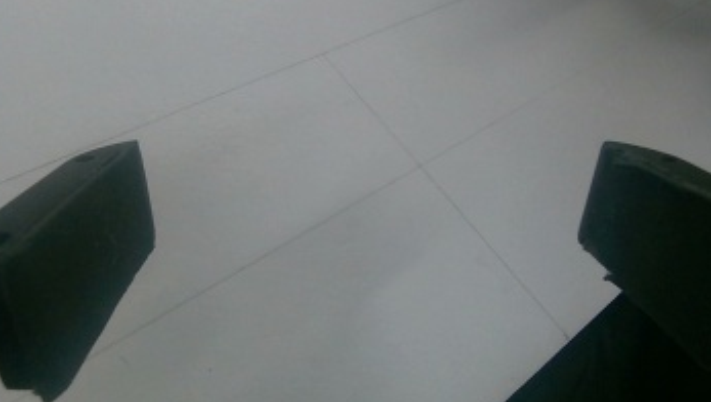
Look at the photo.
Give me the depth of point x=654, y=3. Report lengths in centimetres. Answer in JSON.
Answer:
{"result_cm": 35.0}
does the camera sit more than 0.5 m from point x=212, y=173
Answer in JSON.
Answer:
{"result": false}
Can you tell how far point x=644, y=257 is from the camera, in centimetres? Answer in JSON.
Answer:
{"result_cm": 7.4}
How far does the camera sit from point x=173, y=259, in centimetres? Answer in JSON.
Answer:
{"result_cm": 19.1}
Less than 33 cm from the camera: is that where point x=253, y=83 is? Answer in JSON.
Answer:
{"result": true}
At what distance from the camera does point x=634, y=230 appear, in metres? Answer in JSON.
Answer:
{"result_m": 0.075}
